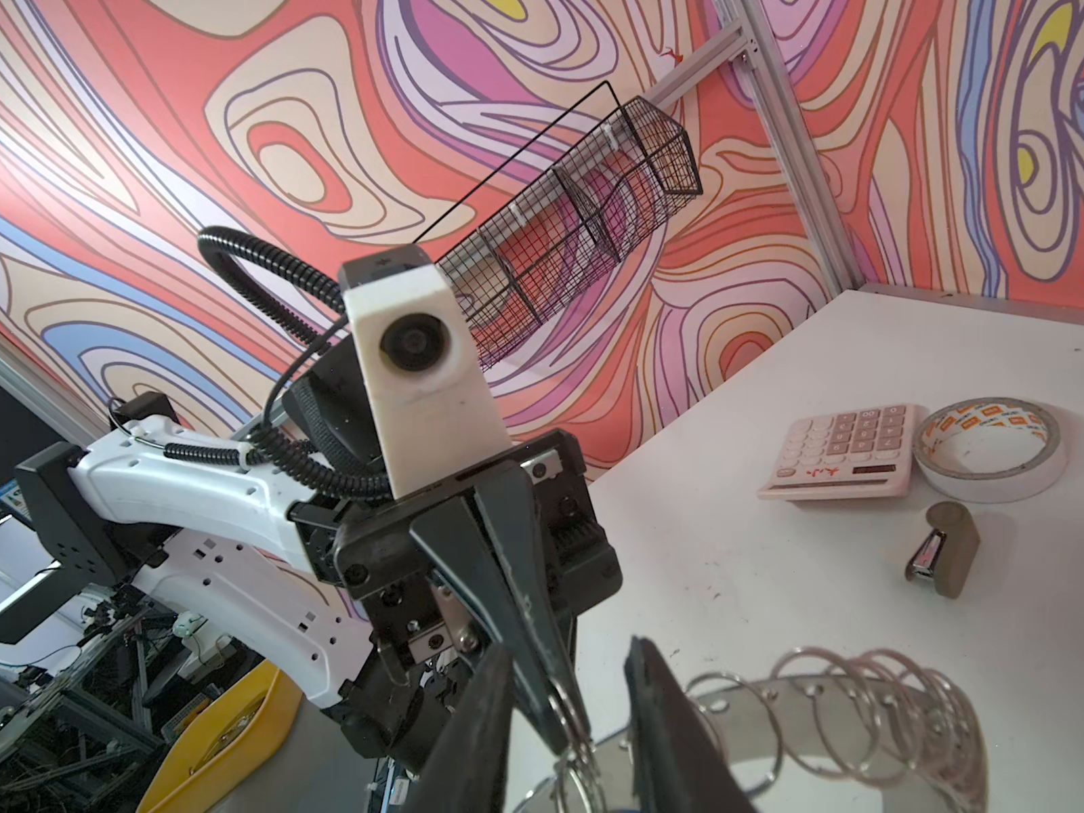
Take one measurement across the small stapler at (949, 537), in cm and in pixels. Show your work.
True span: about 6.1 cm
Edges: (932, 583), (962, 505)
Span in the image = sqrt((962 - 932)^2 + (583 - 505)^2) = 84 px
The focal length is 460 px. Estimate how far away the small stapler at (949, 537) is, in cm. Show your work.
Distance = focal length * true span / span in the image = 460 * 6.1 / 84 = 33.4 cm
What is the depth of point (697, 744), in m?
0.065
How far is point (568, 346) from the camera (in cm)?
71.1
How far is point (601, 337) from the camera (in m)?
0.715
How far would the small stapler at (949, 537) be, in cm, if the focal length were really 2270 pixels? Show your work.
Distance = focal length * true span / span in the image = 2270 * 6.1 / 84 = 164.8 cm
